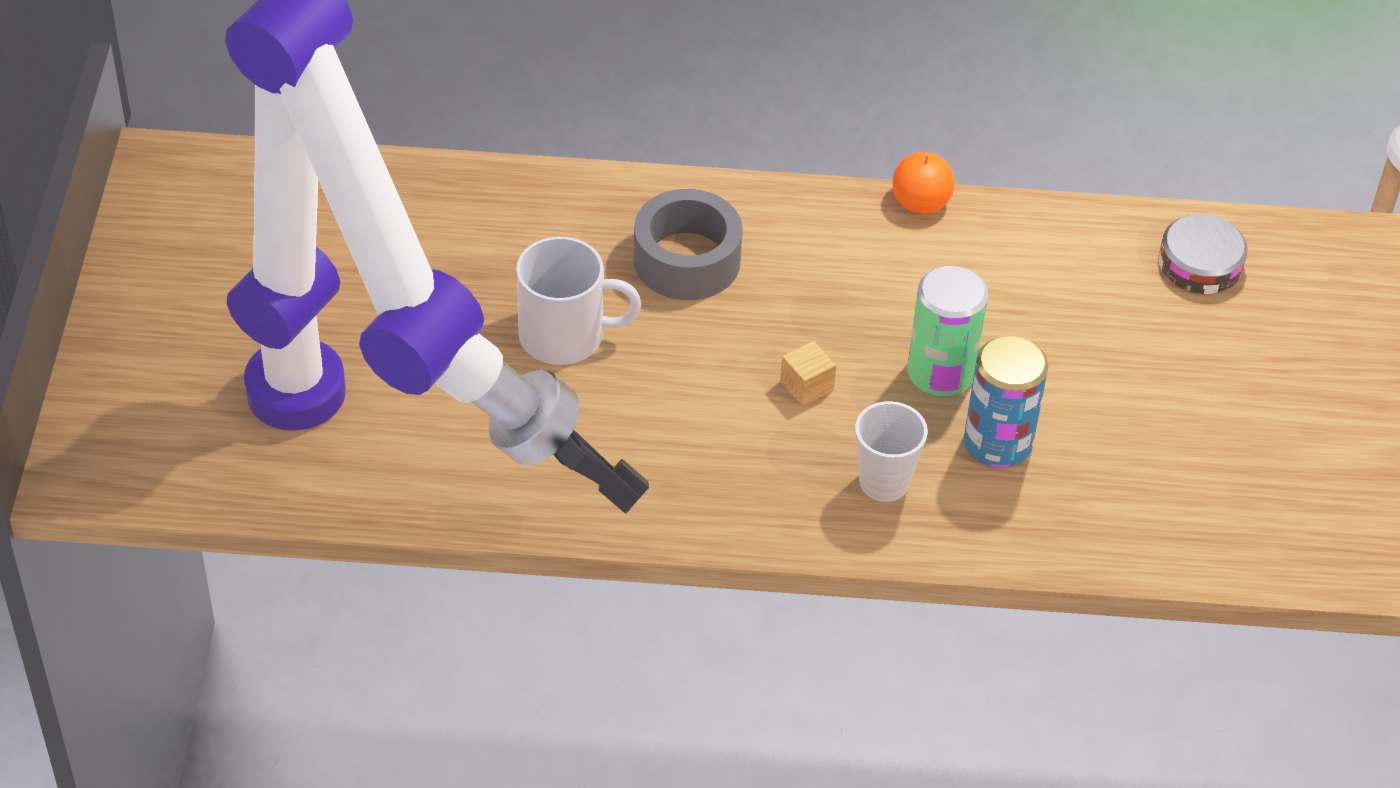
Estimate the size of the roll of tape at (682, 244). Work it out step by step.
Real span ≈ 10.5 cm
Edge pixels: (634, 244), (741, 244)
Span in pixels = 741 − 634 = 107 px
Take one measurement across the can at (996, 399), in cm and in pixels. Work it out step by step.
Real span ≈ 6.4 cm
Edge pixels: (970, 395), (1039, 408)
Span in pixels = √((1039 − 970)² + (408 − 395)²) = 70 px
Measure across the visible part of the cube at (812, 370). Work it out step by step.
Real span ≈ 5.1 cm
Edge pixels: (784, 384), (832, 361)
Span in pixels = √((832 − 784)² + (384 − 361)²) = 53 px
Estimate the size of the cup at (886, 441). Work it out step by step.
Real span ≈ 9.0 cm
Edge pixels: (868, 495), (900, 403)
Span in pixels = √((900 − 868)² + (495 − 403)²) = 97 px
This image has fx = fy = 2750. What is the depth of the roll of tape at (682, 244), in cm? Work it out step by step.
Depth = focal length × real span / span in pixels = 2750 × 10.5 / 107 = 269.9 cm
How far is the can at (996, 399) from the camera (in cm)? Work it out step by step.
Depth = focal length × real span / span in pixels = 2750 × 6.4 / 70 = 251.4 cm
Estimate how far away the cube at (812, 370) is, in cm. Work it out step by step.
Depth = focal length × real span / span in pixels = 2750 × 5.1 / 53 = 264.6 cm
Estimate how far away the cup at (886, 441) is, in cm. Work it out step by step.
Depth = focal length × real span / span in pixels = 2750 × 9.0 / 97 = 255.2 cm
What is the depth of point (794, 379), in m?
2.63
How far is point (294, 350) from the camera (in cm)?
254.1
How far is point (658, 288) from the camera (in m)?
2.72
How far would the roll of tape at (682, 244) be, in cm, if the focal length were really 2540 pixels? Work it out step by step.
Depth = focal length × real span / span in pixels = 2540 × 10.5 / 107 = 249.3 cm
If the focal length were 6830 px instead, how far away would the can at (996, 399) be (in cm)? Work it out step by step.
Depth = focal length × real span / span in pixels = 6830 × 6.4 / 70 = 624.5 cm
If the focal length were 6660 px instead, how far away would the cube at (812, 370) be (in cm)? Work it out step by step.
Depth = focal length × real span / span in pixels = 6660 × 5.1 / 53 = 640.9 cm
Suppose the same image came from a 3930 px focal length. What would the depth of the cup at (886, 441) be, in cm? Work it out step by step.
Depth = focal length × real span / span in pixels = 3930 × 9.0 / 97 = 364.6 cm
